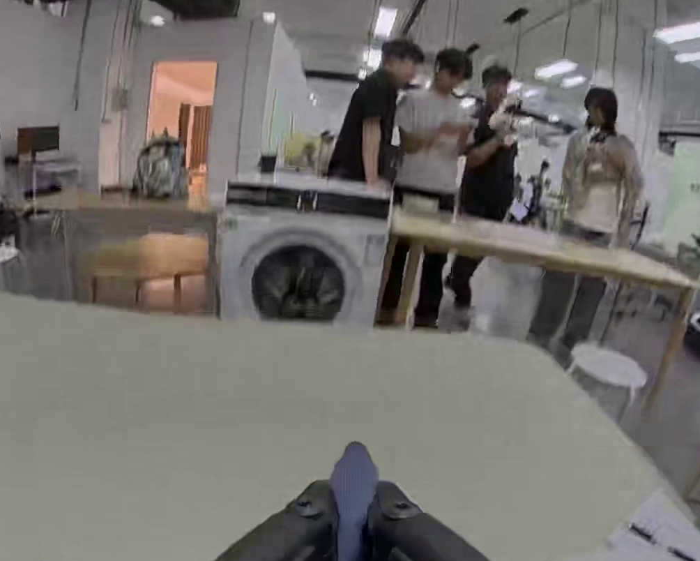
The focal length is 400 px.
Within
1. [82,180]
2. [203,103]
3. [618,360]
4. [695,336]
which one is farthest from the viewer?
[203,103]

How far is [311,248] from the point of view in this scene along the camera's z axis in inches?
54.49

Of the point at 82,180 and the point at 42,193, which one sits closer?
the point at 42,193

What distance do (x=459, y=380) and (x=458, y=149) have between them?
1790 mm

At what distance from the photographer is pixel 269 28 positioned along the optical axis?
17.636ft

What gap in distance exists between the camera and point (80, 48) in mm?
4469

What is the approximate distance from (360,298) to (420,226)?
14.27 inches

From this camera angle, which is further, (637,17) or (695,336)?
(637,17)

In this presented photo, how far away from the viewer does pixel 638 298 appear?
398.9 cm

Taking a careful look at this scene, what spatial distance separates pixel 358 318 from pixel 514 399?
82.5 cm

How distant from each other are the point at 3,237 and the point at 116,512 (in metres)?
3.826

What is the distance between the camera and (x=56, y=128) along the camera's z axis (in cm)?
434.4

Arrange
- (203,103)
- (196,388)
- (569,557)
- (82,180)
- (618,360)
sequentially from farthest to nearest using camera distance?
(203,103) > (82,180) > (618,360) > (196,388) > (569,557)

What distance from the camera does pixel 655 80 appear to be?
4696mm

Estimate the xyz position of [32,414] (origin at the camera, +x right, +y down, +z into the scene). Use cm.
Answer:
(-49.1, 19.4, 45.8)

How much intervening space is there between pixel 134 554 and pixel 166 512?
6.8cm

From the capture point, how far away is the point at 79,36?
440.2 cm

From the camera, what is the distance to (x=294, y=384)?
67.1 centimetres

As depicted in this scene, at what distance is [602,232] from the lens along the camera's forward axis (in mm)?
2112

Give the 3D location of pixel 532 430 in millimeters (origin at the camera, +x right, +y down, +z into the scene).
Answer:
(315, 254, 601)

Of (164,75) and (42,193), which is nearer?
(42,193)

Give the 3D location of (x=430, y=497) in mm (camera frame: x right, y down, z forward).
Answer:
(104, 275, 448)

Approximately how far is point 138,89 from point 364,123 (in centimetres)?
542.0
